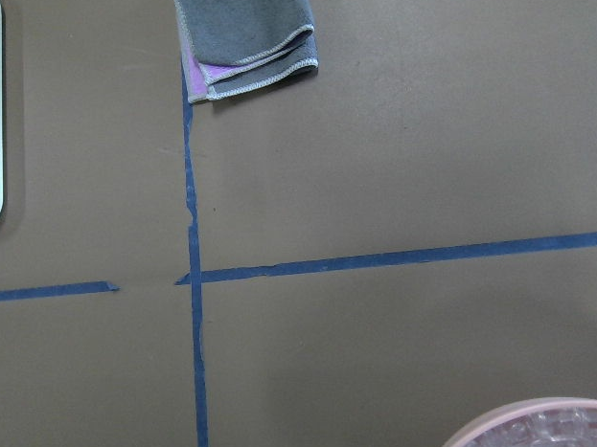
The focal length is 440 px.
**Question:** Could you estimate how far the surface at (298, 170) is from the camera? Measure in centimetres.
**Answer:** 37.4

**Question:** between the surface at (208, 46) and the surface at (572, 413) which is further from camera
**Answer:** surface at (208, 46)

**Question:** So how far away from us is the surface at (550, 295) in this picture? Measure in centimetres.
**Answer:** 32.2

**Question:** which is nearer, the surface at (138, 209) or the surface at (470, 101)
**Answer:** surface at (470, 101)

**Question:** Depth of the surface at (505, 69) from the viewer? Measure in centimetres.
**Answer:** 34.7

**Question:** Estimate the true distance between the surface at (550, 295) and the surface at (208, 46). Measure in centimetres.
**Answer:** 34.4

